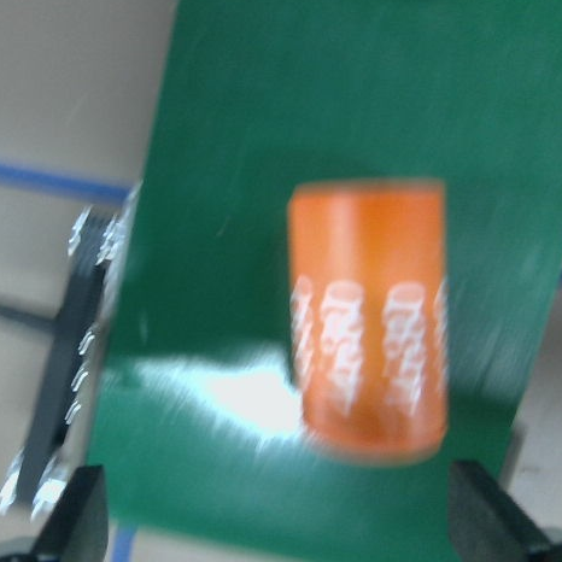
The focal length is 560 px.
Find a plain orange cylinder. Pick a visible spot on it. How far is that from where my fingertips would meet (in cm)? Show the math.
Where the fingertips would meet: at (272, 475), depth ≈ 16.0 cm
Plain orange cylinder: at (366, 236), depth ≈ 15.7 cm
Forward = object depth − fingertip depth = 15.7 − 16.0 = -0.3 cm
Right of the fingertips ≈ 2.6 cm
Down from the fingertips ≈ -6.8 cm
Total distance = √(forward² + right² + down²) = √((-0.3)² + 2.6² + (-6.8)²) = 7.3 cm
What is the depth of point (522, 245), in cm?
19.1
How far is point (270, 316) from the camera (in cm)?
19.7
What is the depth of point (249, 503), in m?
0.206
